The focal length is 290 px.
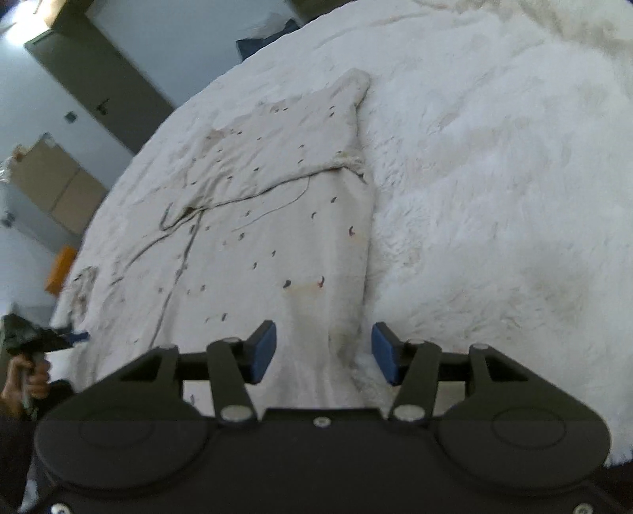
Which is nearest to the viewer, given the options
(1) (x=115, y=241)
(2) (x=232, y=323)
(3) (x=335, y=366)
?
(3) (x=335, y=366)

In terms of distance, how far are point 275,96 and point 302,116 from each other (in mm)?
197

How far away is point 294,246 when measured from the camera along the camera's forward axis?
10.00 inches

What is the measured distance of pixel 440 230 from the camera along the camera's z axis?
0.626ft

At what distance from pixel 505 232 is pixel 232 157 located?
1.384 feet

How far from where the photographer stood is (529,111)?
0.657 ft

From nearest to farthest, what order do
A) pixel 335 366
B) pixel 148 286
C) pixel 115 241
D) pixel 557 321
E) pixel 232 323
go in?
pixel 557 321 → pixel 335 366 → pixel 232 323 → pixel 148 286 → pixel 115 241

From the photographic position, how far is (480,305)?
0.14 metres

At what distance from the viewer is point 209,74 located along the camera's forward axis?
2.30 meters

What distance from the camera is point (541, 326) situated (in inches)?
4.55

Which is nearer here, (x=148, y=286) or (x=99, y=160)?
(x=148, y=286)

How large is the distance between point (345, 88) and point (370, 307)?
328mm

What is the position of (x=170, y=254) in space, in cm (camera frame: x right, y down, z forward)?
(-22.5, -2.1, 39.3)

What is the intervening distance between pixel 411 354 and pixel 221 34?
3012mm

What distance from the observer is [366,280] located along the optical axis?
0.20 meters

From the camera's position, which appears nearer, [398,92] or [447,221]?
[447,221]

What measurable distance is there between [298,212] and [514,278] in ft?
0.66

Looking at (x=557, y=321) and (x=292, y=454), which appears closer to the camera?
(x=292, y=454)

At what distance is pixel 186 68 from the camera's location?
222.2 centimetres

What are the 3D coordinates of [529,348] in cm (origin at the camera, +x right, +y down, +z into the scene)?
(10.0, 3.9, 11.4)

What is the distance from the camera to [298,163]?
327 millimetres

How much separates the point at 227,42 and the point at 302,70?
236.5 centimetres

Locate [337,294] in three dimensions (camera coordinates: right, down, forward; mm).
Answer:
(9, 18, 199)
